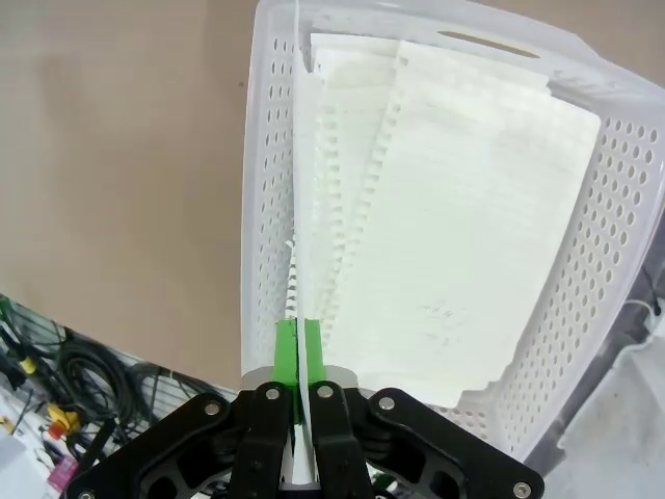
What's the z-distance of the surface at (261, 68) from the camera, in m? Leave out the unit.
0.151
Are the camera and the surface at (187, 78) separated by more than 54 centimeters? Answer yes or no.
No
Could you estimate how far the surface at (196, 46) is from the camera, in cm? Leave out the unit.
21.6
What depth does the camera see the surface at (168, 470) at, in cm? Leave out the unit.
8.0
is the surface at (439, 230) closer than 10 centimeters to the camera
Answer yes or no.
No
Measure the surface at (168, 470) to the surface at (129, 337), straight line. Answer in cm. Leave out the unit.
31.4
